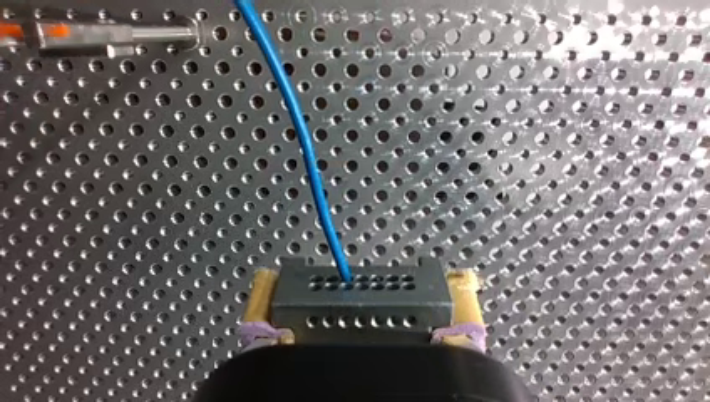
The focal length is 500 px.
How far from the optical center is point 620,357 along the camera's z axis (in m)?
0.369

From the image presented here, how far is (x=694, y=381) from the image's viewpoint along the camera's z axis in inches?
14.54

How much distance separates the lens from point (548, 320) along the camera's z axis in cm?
35.8

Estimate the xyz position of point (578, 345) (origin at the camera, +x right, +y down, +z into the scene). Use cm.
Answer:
(15.9, 9.4, 36.5)

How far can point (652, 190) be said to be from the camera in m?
0.322

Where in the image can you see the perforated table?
(543, 168)

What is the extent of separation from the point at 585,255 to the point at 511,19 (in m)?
0.164

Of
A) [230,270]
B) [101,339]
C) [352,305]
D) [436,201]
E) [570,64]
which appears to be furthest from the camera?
[101,339]

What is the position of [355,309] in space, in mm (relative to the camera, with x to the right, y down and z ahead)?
(0, 19, 104)

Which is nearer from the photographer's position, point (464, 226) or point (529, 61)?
point (529, 61)

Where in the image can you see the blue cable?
[302,143]

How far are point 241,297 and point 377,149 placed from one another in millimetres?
149

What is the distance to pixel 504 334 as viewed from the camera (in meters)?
0.364

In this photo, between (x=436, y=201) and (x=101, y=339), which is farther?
(x=101, y=339)

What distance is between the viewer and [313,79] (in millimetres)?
310

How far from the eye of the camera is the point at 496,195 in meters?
0.329

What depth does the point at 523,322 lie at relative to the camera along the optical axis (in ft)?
1.182

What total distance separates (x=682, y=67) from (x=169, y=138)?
0.315 m

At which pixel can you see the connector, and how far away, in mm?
(360, 307), 104 mm

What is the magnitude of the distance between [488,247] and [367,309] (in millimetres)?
253
